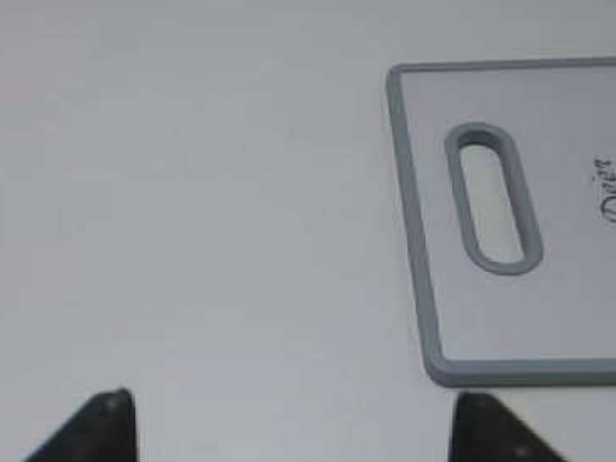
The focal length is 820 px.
Prompt: From the camera, how far is the surface at [329, 84]? Reply in plain English.
Response: The distance between the lens and the surface at [329, 84] is 0.516 m.

Prompt: Measure the surface at [521, 125] to the surface at [464, 394], straight line. Reply in plain English.
Response: The direct distance between the surface at [521, 125] and the surface at [464, 394] works out to 0.181 m.

Prompt: Is it the case that the surface at [568, 177] is closer to the camera than the surface at [551, 44]?
Response: Yep.

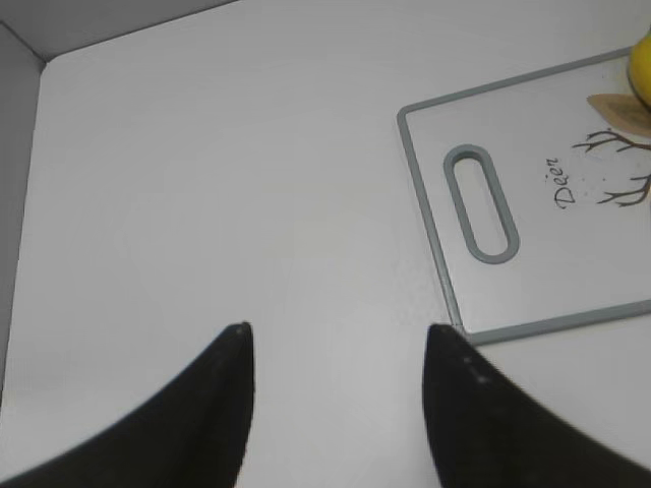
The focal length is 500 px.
Prompt: From the camera, how far is the surface at [121, 133]? Reply in plain English.
Response: The distance between the lens and the surface at [121, 133] is 0.531 m.

Prompt: Measure the surface at [3, 184] to the surface at [217, 137], straight line. Reply in plain English.
Response: The direct distance between the surface at [3, 184] and the surface at [217, 137] works out to 0.214 m.

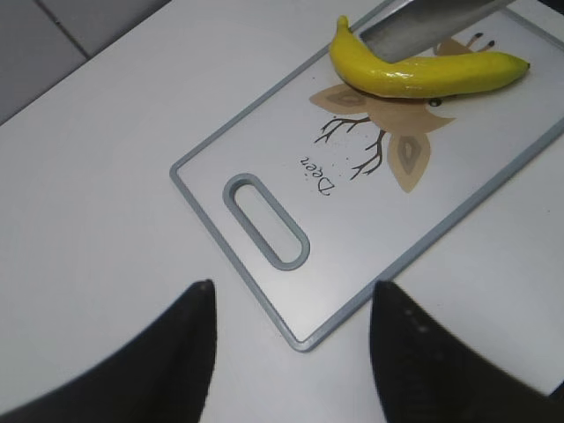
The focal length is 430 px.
Prompt: From the camera, how far is the surface at [321, 310]? Reply in plain English.
Response: The distance between the lens and the surface at [321, 310] is 0.355 m.

Prompt: Measure the surface at [363, 288] to the surface at [293, 63], straight line. Reply in plain English.
Response: The direct distance between the surface at [363, 288] and the surface at [293, 63] works out to 0.251 m.

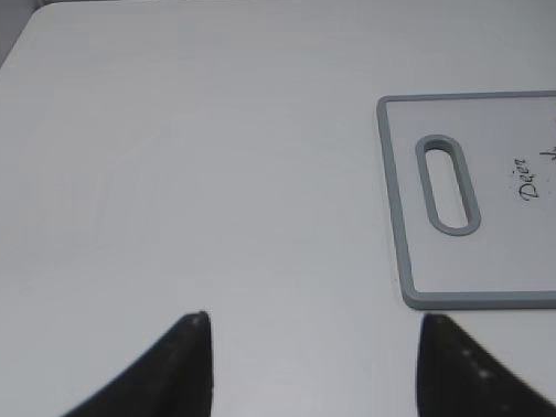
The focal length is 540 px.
Prompt: From the camera, how far is the surface at [427, 226]? Reply in plain English.
Response: The distance between the lens and the surface at [427, 226] is 0.409 m.

Prompt: Measure the surface at [462, 409] to the surface at [253, 414], straight line. Reply in plain English.
Response: The direct distance between the surface at [462, 409] and the surface at [253, 414] works out to 0.265 m.

